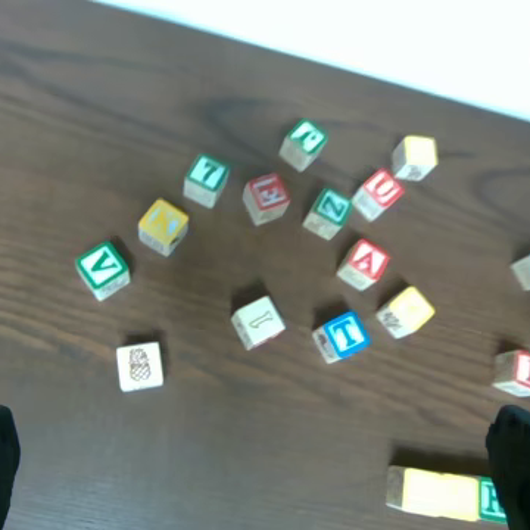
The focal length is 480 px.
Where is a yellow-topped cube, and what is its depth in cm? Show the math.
Position in the image: (162, 225)
Edge pixels: (149, 247), (175, 208)
Apparent size = √((175 - 149)² + (247 - 208)²) = 47 px
True size ≈ 3.9 cm
Distance from the camera = focal length · true size / apparent size = 480 · 3.9 / 47 = 39.8 cm
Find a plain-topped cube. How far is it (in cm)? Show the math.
Position in the image: (256, 321)
Edge pixels: (238, 332), (277, 312)
Apparent size = √((277 - 238)² + (332 - 312)²) = 44 px
True size ≈ 3.5 cm
Distance from the camera = focal length · true size / apparent size = 480 · 3.5 / 44 = 38.2 cm
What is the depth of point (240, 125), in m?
0.47
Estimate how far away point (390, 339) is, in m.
0.42
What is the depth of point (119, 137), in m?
0.44
